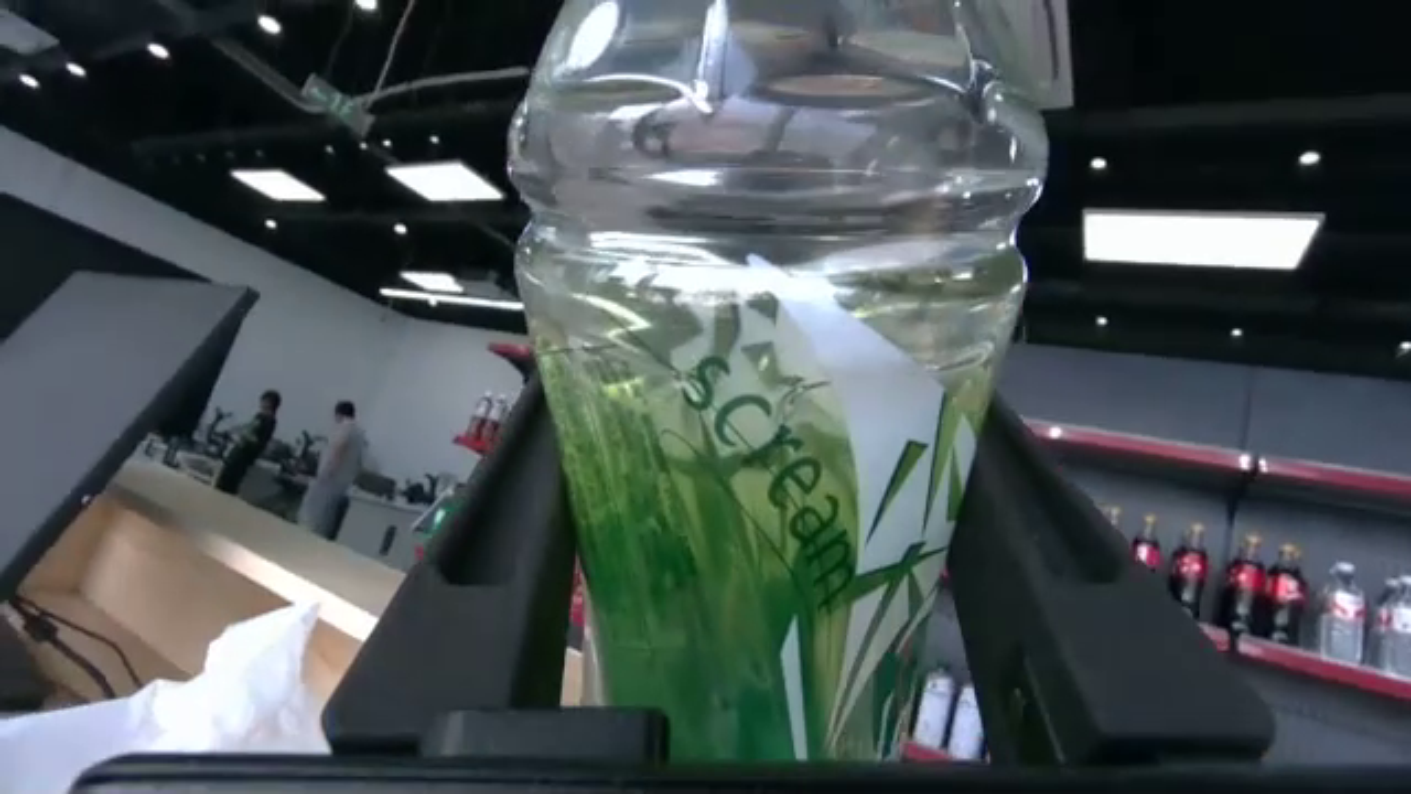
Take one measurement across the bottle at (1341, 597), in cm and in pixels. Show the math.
True size ~ 19.8 cm
Endpoints: (1341, 563), (1341, 660)
Size in the image = 660 - 563 = 97 px
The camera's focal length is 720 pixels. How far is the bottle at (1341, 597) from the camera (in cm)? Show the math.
Distance = focal length * true size / size in the image = 720 * 19.8 / 97 = 147.0 cm
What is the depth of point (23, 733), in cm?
33.5
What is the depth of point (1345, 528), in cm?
151.4
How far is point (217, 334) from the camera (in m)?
0.54
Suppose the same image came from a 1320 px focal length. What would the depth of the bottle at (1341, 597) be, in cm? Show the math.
Distance = focal length * true size / size in the image = 1320 * 19.8 / 97 = 269.4 cm
